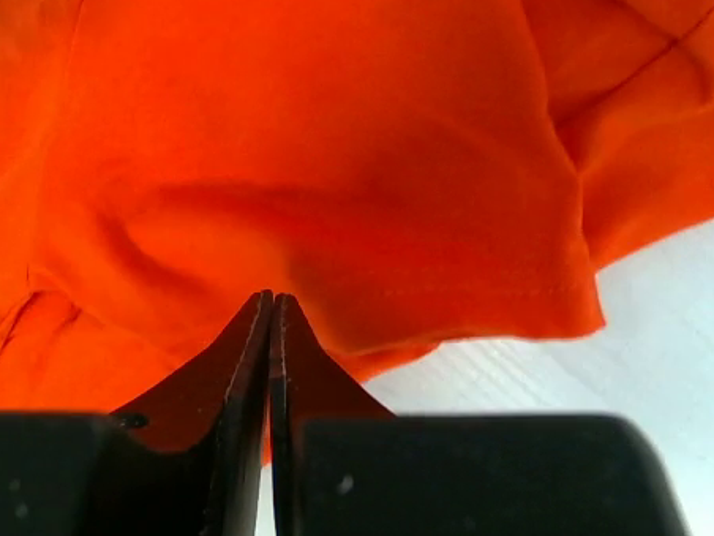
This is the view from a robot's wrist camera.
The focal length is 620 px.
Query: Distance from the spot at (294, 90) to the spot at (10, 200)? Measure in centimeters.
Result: 10.3 cm
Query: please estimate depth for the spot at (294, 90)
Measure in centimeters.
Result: 16.6 cm
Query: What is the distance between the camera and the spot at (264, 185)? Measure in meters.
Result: 0.178 m
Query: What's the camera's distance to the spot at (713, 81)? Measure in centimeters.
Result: 13.9 cm
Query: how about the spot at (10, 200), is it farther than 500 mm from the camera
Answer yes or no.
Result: no
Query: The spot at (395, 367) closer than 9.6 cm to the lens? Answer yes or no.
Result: no
